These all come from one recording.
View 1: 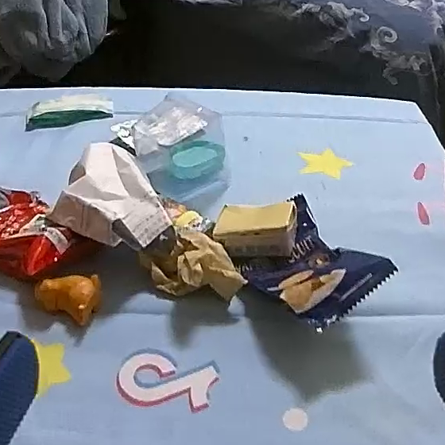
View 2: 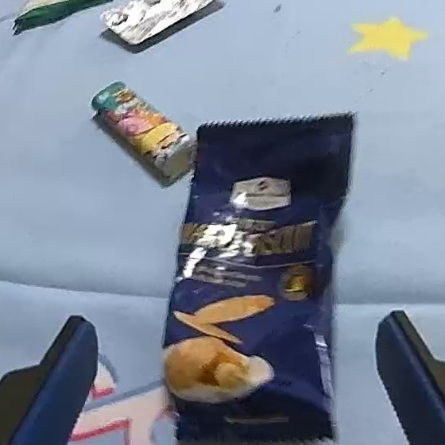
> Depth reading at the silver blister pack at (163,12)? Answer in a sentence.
The silver blister pack at (163,12) lies at roughly 0.324 metres from the camera.
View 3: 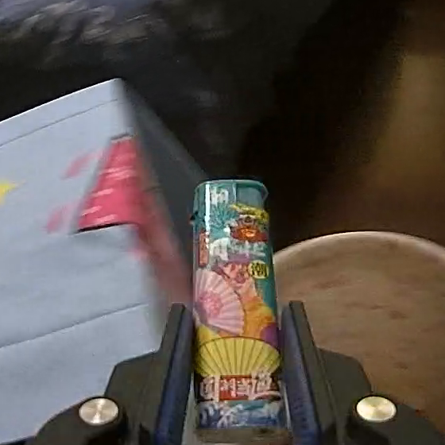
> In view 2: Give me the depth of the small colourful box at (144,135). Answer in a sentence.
Looking through the camera, the small colourful box at (144,135) is about 0.236 metres away.
